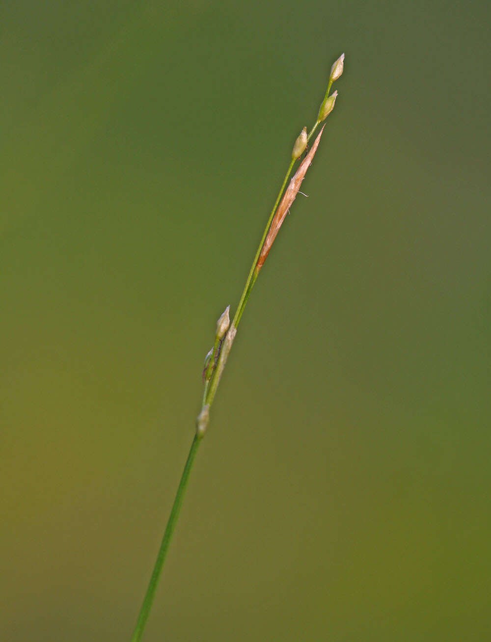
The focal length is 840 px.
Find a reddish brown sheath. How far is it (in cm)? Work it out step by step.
Position in the image: (286, 202)
Edge pixels: (256, 274), (324, 125)
Span in the image = sqrt((324 - 256)**2 + (274 - 125)**2) = 164 px
Actual span ~ 1.1 cm
Depth = focal length * actual span / span in the image = 840 * 1.1 / 164 = 5.6 cm
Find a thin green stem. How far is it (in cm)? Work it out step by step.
Position in the image: (257, 254)
Edge pixels: (234, 325), (292, 158)
Span in the image = sqrt((292 - 234)**2 + (325 - 158)**2) = 177 px
Actual span ~ 1.2 cm
Depth = focal length * actual span / span in the image = 840 * 1.2 / 177 = 5.7 cm
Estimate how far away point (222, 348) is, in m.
0.055
